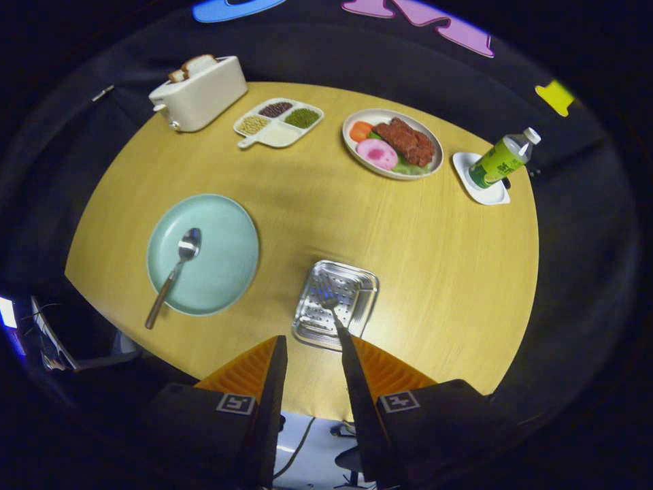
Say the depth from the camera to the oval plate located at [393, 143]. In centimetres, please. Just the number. 35.9
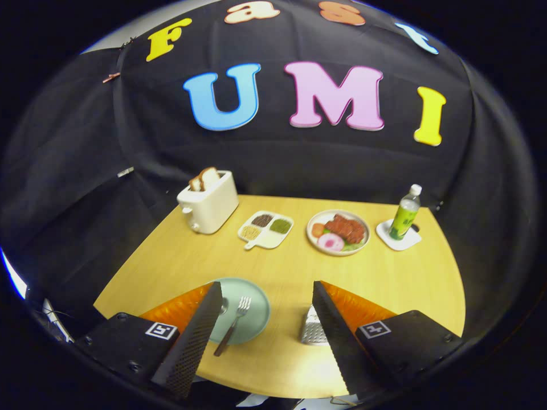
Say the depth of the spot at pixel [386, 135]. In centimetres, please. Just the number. 54.3
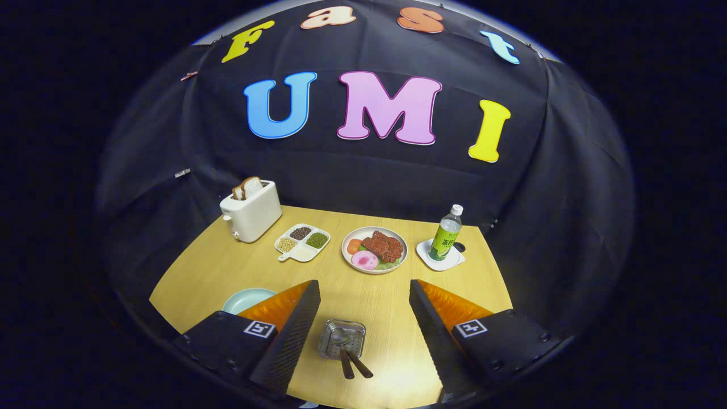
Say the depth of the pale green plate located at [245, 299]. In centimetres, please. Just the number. 34.5
